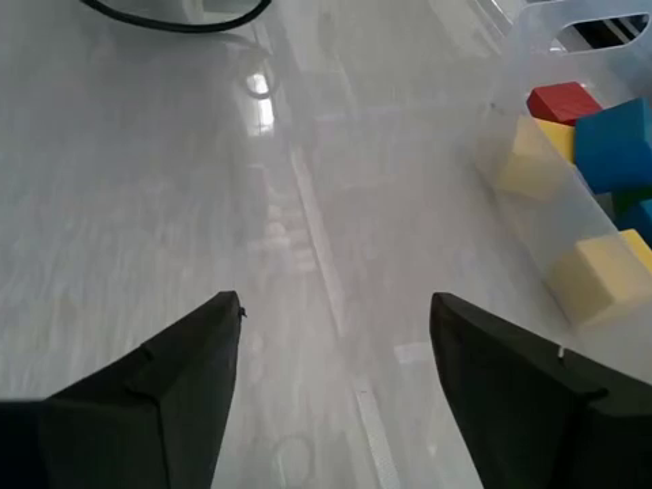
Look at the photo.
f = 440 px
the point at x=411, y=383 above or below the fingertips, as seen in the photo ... below
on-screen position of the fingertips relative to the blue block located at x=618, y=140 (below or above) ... below
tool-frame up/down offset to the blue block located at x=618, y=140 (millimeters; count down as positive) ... -28
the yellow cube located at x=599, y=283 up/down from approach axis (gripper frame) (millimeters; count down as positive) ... 25
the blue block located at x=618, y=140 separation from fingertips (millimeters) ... 191
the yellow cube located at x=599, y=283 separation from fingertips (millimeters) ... 141
